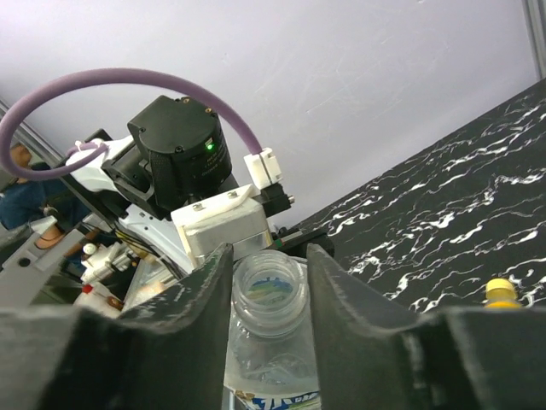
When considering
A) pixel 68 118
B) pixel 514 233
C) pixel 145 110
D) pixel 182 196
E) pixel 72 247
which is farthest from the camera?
pixel 72 247

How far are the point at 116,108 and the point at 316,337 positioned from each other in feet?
2.496

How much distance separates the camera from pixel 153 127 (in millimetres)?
229

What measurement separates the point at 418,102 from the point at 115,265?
1283 millimetres

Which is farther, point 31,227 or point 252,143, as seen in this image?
point 31,227

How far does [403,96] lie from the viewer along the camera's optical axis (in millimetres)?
754

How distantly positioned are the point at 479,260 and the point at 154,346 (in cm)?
55.4

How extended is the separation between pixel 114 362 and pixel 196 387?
0.120 feet

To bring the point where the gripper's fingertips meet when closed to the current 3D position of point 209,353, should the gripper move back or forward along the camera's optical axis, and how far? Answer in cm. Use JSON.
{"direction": "back", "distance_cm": 6.2}

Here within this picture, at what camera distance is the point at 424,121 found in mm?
786

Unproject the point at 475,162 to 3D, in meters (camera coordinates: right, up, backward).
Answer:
(0.390, 0.090, -0.648)

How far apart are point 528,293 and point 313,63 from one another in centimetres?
56.2

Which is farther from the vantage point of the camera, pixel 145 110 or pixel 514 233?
pixel 514 233

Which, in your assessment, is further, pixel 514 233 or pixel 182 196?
pixel 514 233

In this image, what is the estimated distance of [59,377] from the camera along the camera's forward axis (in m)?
0.033

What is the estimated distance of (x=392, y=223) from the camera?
65.9 centimetres

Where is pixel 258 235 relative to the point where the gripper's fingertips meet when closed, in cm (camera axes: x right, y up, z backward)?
(-0.7, 0.5, -2.7)

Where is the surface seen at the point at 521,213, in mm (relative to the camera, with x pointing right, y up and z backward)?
(381, -7, -513)

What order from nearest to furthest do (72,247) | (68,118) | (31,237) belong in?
(31,237) < (68,118) < (72,247)

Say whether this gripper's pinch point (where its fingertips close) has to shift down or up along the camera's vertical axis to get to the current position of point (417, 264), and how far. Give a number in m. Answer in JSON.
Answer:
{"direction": "down", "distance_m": 0.073}

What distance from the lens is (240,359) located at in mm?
153

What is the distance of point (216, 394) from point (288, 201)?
0.107m

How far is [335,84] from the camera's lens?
2.403 ft

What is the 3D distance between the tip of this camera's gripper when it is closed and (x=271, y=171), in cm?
5.0

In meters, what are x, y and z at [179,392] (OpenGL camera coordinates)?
(-0.020, -0.037, -0.067)

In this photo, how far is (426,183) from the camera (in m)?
0.687

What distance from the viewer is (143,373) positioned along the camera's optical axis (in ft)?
0.173
